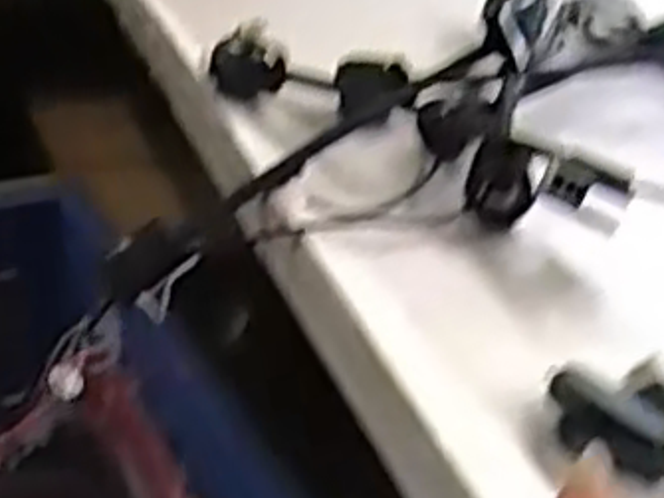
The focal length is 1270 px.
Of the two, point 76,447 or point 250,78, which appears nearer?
point 250,78

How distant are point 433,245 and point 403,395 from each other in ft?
0.346

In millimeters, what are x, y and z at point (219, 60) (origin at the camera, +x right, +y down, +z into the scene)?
(-54, -90, 613)

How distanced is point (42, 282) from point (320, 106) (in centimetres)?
49.4

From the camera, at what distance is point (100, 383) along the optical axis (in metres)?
0.934

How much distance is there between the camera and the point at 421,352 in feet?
1.539

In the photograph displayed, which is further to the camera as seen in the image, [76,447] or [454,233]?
[76,447]

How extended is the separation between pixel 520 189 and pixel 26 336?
2.044 feet

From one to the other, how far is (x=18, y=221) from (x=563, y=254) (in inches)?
22.83

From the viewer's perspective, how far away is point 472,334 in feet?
1.589

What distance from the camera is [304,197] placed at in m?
0.524

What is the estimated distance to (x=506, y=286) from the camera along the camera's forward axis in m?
0.509

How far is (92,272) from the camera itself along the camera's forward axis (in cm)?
104.3

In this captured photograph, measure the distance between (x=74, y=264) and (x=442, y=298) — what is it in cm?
59.0

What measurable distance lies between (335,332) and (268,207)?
0.092 meters

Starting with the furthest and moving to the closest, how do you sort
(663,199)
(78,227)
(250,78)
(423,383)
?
(78,227), (250,78), (663,199), (423,383)

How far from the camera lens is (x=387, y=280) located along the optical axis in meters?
0.503

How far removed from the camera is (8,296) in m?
1.025

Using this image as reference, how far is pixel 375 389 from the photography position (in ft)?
1.449

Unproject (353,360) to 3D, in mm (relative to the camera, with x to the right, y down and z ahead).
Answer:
(8, 39, 451)

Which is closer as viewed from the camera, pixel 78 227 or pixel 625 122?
pixel 625 122

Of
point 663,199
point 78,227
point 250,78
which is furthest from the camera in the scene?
point 78,227

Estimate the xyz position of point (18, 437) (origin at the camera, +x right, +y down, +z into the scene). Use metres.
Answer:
(-0.241, 0.145, 0.959)
